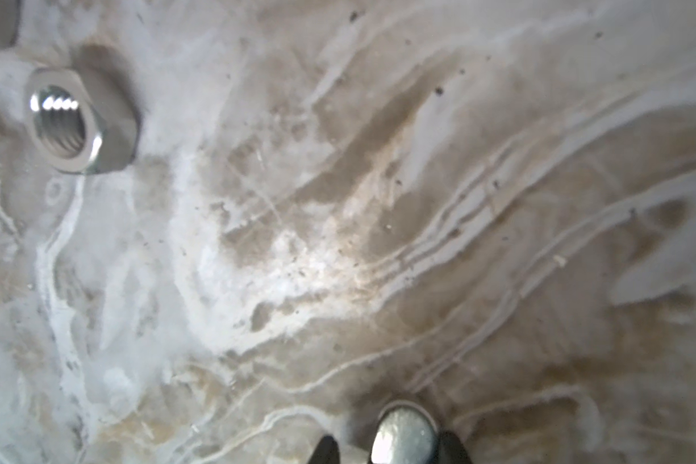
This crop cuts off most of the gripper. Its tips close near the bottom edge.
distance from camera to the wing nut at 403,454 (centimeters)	9
